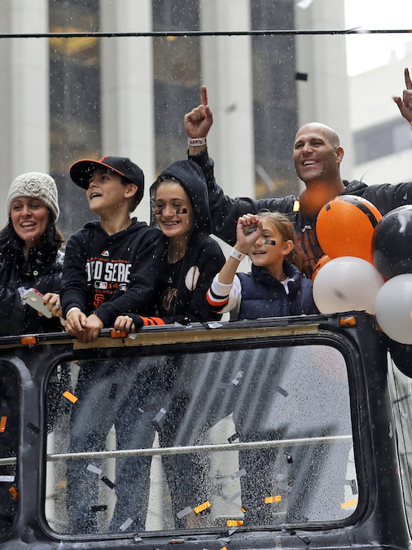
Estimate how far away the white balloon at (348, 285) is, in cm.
860.9
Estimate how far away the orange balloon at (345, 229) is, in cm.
905.5
